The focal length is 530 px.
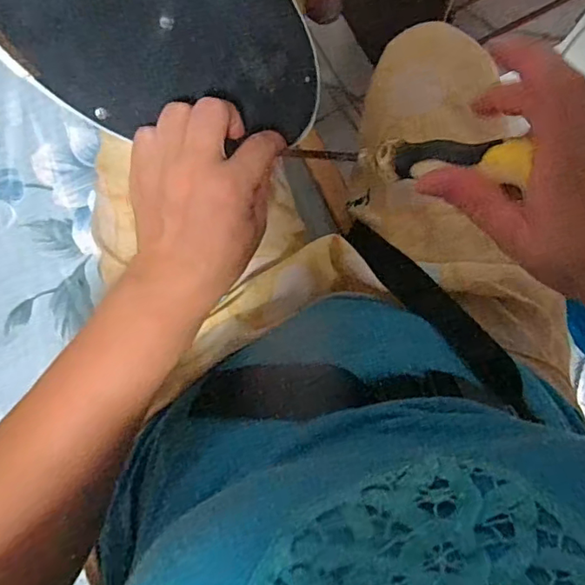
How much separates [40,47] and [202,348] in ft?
0.70

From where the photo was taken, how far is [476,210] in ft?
0.78

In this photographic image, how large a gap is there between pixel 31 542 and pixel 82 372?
77 millimetres

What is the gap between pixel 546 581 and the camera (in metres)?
0.19

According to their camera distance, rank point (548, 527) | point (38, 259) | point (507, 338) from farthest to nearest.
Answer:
point (38, 259) → point (507, 338) → point (548, 527)

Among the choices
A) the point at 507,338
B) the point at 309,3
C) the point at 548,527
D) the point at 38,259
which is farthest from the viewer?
the point at 309,3

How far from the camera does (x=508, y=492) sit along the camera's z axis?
21.3 centimetres

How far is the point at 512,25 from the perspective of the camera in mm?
799

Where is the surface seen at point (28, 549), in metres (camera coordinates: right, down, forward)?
(-0.120, 0.115, 0.289)

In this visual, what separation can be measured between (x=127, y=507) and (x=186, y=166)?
0.23 m

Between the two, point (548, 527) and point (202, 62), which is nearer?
point (548, 527)

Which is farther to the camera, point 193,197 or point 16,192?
point 16,192

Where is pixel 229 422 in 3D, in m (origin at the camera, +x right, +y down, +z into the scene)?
(-0.035, 0.073, 0.343)

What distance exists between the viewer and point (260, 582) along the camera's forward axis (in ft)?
0.66

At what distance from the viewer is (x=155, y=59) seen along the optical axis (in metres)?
0.30

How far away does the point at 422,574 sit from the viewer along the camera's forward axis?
7.72 inches

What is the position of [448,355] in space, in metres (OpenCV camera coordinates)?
(0.100, 0.037, 0.340)

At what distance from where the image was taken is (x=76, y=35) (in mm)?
283

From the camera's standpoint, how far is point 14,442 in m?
0.30

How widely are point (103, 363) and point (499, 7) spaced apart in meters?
0.84

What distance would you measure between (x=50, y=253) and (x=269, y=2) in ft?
1.32

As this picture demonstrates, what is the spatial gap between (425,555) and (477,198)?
14.3cm

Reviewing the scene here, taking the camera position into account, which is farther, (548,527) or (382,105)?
(382,105)
